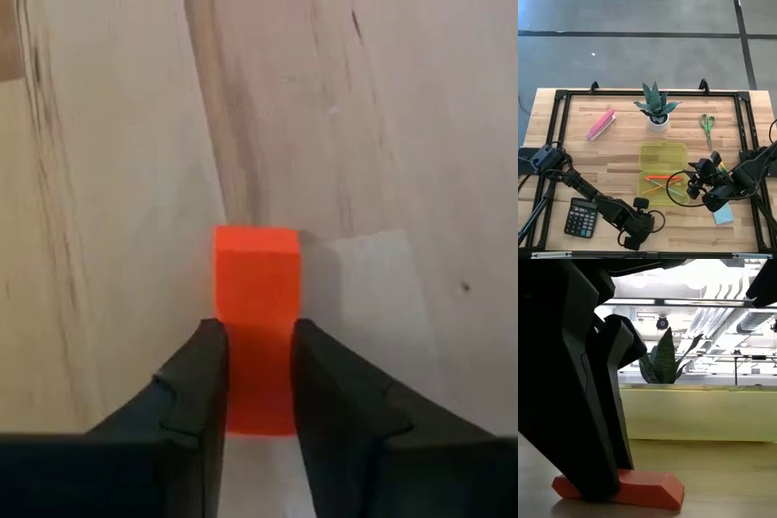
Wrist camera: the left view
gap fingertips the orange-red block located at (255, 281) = 0.024 m
